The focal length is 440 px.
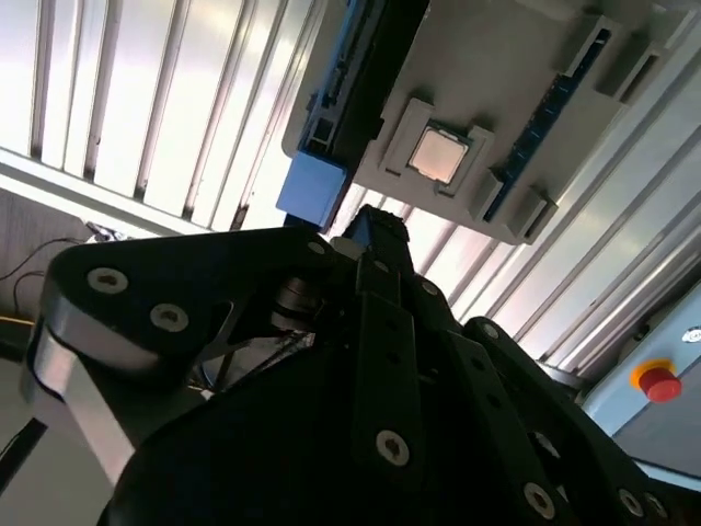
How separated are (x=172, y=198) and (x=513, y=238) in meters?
0.276

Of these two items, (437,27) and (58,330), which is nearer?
(58,330)

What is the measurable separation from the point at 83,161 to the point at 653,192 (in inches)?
17.48

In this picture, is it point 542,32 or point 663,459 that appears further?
point 663,459

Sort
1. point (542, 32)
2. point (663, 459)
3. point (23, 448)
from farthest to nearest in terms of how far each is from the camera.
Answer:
point (23, 448), point (663, 459), point (542, 32)

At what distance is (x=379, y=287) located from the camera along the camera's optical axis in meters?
0.112

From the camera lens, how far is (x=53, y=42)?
11.48 inches

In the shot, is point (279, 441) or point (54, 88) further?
point (54, 88)

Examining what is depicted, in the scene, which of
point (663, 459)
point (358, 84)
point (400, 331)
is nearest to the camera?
point (400, 331)

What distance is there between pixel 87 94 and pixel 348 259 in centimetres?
28.8

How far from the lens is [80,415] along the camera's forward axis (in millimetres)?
72

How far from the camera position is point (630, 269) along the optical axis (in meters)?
0.371

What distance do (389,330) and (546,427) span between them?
0.044 meters

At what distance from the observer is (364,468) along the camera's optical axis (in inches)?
2.41

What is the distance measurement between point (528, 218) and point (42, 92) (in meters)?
0.365

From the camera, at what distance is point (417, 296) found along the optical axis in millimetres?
121

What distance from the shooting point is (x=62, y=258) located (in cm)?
7.3

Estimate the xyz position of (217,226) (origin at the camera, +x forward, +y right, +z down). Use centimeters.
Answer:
(36.2, -10.9, -2.9)

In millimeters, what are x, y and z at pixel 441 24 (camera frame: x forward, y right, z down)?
(270, 59, -148)

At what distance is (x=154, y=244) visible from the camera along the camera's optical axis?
8.7cm

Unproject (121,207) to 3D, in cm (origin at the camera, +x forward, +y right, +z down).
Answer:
(35.4, -18.6, -4.4)

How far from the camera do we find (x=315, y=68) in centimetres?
28.7

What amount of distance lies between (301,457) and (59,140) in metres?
0.359
